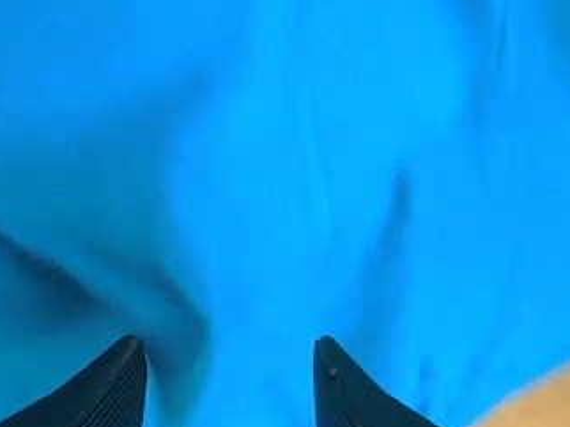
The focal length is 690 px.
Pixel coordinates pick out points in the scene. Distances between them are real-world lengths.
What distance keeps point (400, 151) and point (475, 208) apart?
0.166 ft

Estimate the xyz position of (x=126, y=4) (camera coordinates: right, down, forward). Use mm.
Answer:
(-39, -51, 171)

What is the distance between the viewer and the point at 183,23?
0.180m

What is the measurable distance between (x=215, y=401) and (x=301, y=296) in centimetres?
4.5

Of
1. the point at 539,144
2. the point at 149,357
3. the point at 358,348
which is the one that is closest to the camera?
the point at 149,357

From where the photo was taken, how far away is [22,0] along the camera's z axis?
0.516 ft

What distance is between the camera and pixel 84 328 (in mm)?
187

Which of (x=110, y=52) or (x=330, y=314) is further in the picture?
(x=330, y=314)

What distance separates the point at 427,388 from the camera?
0.935 ft

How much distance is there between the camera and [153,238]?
0.192m

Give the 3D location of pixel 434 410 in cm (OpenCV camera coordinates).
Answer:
(6.4, 8.4, 29.3)

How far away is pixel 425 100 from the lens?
0.784 feet

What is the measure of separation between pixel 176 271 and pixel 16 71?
70 millimetres

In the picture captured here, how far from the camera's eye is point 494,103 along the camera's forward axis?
0.853 feet

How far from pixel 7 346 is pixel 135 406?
0.064m

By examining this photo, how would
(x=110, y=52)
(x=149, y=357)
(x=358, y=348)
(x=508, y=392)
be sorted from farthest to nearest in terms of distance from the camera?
(x=508, y=392) > (x=358, y=348) > (x=149, y=357) > (x=110, y=52)

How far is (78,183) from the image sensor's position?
0.576 ft

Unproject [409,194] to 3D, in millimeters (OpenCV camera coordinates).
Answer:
(44, -6, 247)

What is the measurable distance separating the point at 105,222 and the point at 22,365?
0.145 ft

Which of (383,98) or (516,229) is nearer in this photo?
(383,98)

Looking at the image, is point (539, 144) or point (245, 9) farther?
point (539, 144)

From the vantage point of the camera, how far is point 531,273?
0.306m

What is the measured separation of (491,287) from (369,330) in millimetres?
67
